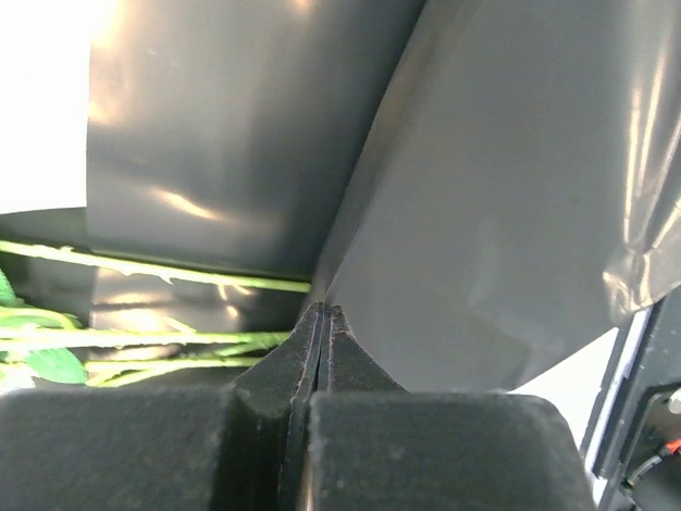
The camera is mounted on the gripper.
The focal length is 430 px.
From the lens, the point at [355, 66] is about 7.9 in away.
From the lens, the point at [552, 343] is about 11.2 in away.
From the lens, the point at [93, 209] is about 7.8 in away.
